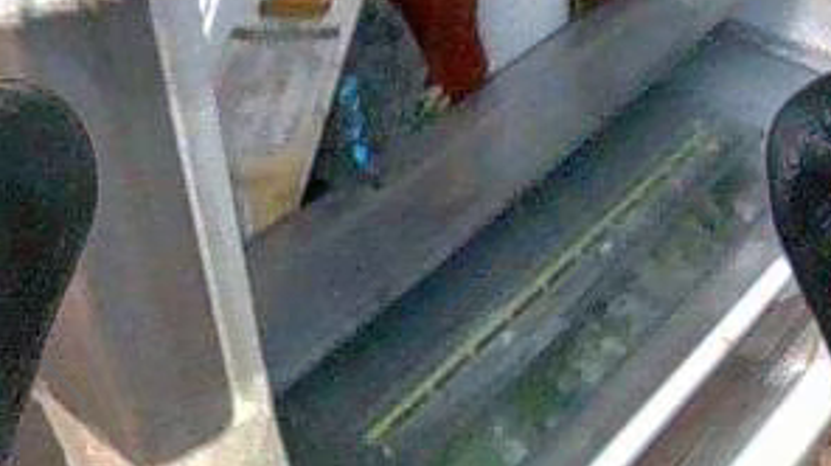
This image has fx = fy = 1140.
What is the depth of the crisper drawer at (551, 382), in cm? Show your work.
Physical size ~ 12.9 cm
Endpoints: (430, 275), (638, 459)
Size in pixels = sqrt((638 - 430)**2 + (459 - 275)**2) = 278 px
Distance from the camera = focal length * physical size / size in pixels = 1140 * 12.9 / 278 = 52.9 cm
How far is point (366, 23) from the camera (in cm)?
45.4
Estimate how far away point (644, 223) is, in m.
0.60
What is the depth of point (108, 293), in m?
0.19
